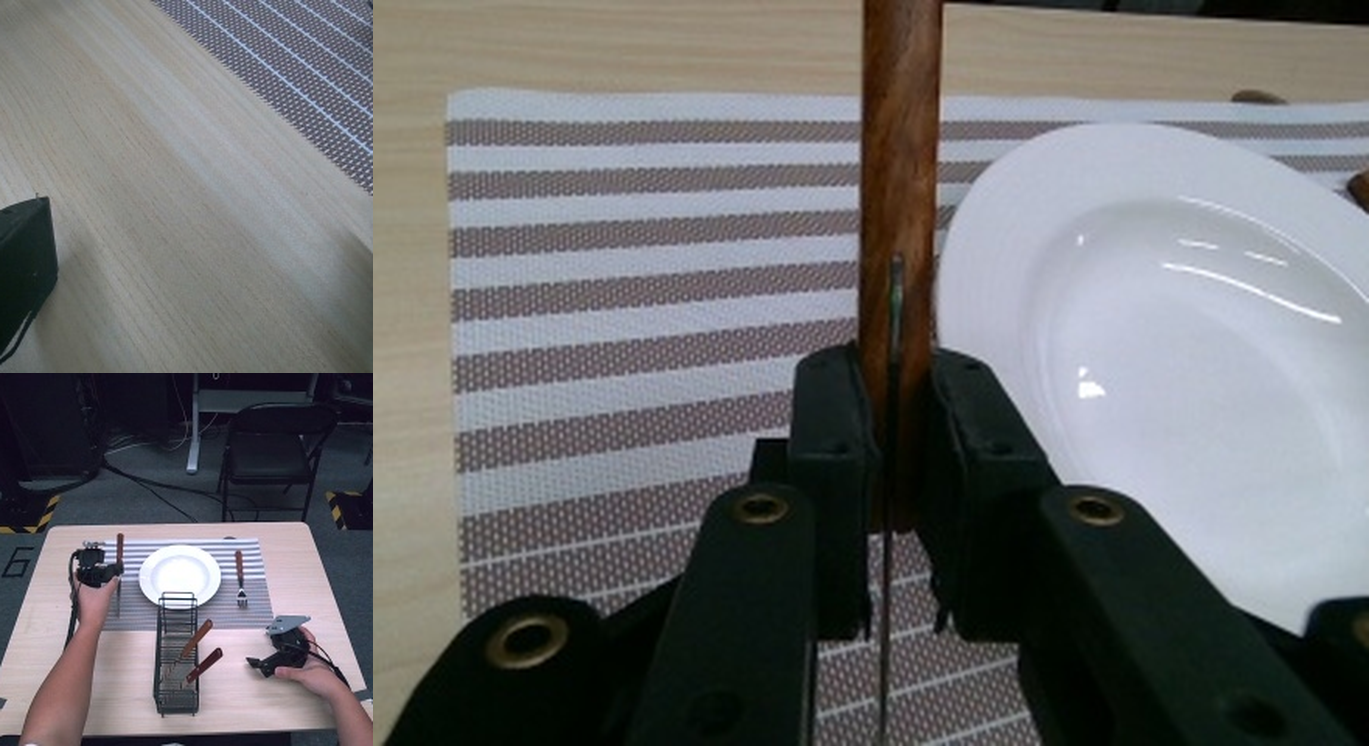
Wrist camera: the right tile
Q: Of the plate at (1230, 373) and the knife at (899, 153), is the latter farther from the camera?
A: No
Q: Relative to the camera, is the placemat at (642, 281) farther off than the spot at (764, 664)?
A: Yes
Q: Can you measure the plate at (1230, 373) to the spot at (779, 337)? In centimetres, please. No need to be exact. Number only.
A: 16
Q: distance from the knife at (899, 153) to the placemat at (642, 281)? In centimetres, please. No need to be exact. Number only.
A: 13
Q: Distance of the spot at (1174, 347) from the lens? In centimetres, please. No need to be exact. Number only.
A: 24
